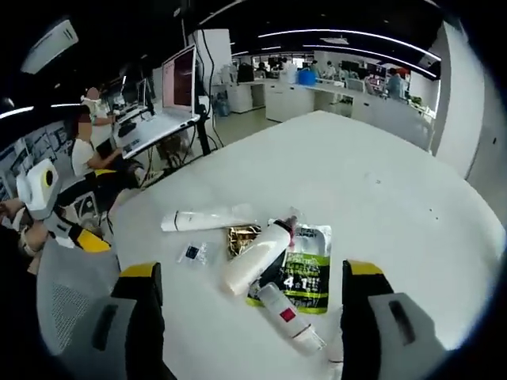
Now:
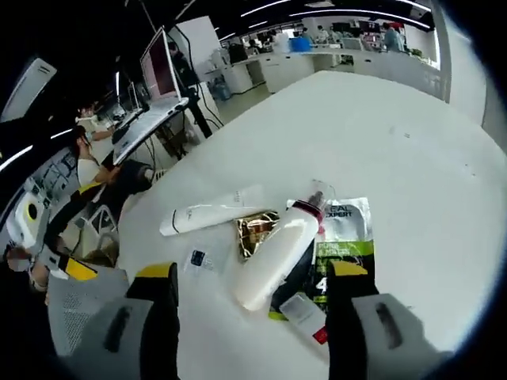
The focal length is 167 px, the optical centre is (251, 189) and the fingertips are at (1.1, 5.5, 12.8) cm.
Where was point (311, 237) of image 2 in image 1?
[284, 247]
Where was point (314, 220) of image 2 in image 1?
[287, 236]
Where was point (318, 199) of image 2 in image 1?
[293, 222]
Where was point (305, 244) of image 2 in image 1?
[278, 252]
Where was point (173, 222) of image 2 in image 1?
[175, 221]
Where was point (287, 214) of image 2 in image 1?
[268, 229]
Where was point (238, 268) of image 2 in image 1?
[225, 263]
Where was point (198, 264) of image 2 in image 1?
[192, 256]
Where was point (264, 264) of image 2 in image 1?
[248, 259]
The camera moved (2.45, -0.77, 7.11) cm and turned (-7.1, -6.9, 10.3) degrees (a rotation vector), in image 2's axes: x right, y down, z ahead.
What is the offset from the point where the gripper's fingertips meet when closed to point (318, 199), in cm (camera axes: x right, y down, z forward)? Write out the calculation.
In image 1: (293, 222)
Lens distortion: small
Corrected for the turn = (293, 222) rotated by (7.1, 6.9, -10.3) degrees = (318, 192)
Shift in y = 192 - 199 = -7 px, too small to triangulate
Depth by eye ~ 18.6 cm
Right of the camera ~ 7.9 cm
Down from the camera ~ 1.3 cm
Offset = (right, down, depth) - fingertips = (7.9, 1.3, 18.6) - (1.1, 5.5, 12.8) = (6.8, -4.2, 5.8) cm
Would closing now pinch that exact spot? no
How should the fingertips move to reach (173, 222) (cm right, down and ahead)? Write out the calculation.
In image 1: (175, 221)
Lens distortion: small
Corrected for the turn = (175, 221) rotated by (7.1, 6.9, -10.3) degrees = (204, 210)
Shift in x = 204 - 173 = 31 px
Pixels from centre = 204 - 251 = -47 px
Depth = (focal length * move right - pixels from centre * move ahead) / shift = (167 * 2.45 - (-47) * 7.11) / 31 = (409.15 - (-334.17)) / 31 = 743.32 / 31 = 24.0 cm
Right of the camera ~ -12.5 cm
Down from the camera ~ 5.3 cm
Offset = (right, down, depth) - fingertips = (-12.5, 5.3, 24.0) - (1.1, 5.5, 12.8) = (-13.6, -0.2, 11.2) cm
Would closing now pinch that exact spot? no
